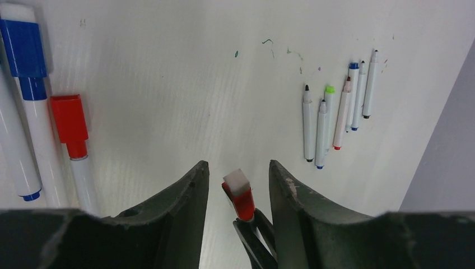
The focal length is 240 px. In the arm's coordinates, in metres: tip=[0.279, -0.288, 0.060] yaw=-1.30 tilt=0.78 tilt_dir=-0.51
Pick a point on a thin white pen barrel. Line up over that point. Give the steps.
Thin white pen barrel: at (37, 110)
Where the gripper would land: (201, 141)
Gap right in the image ≈ -0.092 m
Gap up in the image ≈ 0.040 m
Image right, in the arm's axes = (cos(yaw), sin(yaw)) = (cos(-1.30), sin(-1.30)) = (0.267, -0.964)
Image up, in the arm's axes = (-sin(yaw), cos(yaw)) = (0.964, 0.267)
Move = gap right × image right + gap up × image up = -0.092 × (0.267, -0.964) + 0.040 × (0.964, 0.267) = (0.014, 0.099) m
Goal = tip + move = (0.279, -0.288) + (0.014, 0.099) = (0.293, -0.189) m
Length of the move = √(0.014² + 0.099²) = 0.100 m
Lined up before moving (within 0.02 m)? 0.100 ≥ 0.02, so no
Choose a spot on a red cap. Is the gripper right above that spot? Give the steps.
Red cap: at (66, 106)
Where the gripper would land: (201, 141)
Gap right in the image ≈ -0.079 m
Gap up in the image ≈ 0.041 m
Image right, in the arm's axes = (cos(yaw), sin(yaw)) = (cos(-1.30), sin(-1.30)) = (0.267, -0.964)
Image up, in the arm's axes = (-sin(yaw), cos(yaw)) = (0.964, 0.267)
Move = gap right × image right + gap up × image up = -0.079 × (0.267, -0.964) + 0.041 × (0.964, 0.267) = (0.018, 0.087) m
Goal = tip + move = (0.279, -0.288) + (0.018, 0.087) = (0.297, -0.201) m
Length of the move = √(0.018² + 0.087²) = 0.089 m
Lined up (within 0.02 m)? 0.089 ≥ 0.02, so no
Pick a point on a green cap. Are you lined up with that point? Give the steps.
Green cap: at (330, 89)
Where the gripper would land: (201, 141)
Gap right in the image ≈ 0.144 m
Gap up in the image ≈ 0.025 m
Image right, in the arm's axes = (cos(yaw), sin(yaw)) = (cos(-1.30), sin(-1.30)) = (0.267, -0.964)
Image up, in the arm's axes = (-sin(yaw), cos(yaw)) = (0.964, 0.267)
Move = gap right × image right + gap up × image up = 0.144 × (0.267, -0.964) + 0.025 × (0.964, 0.267) = (0.063, -0.132) m
Goal = tip + move = (0.279, -0.288) + (0.063, -0.132) = (0.342, -0.420) m
Length of the move = √(0.063² + (-0.132)²) = 0.146 m
Lined up (within 0.02 m)? 0.146 ≥ 0.02, so no
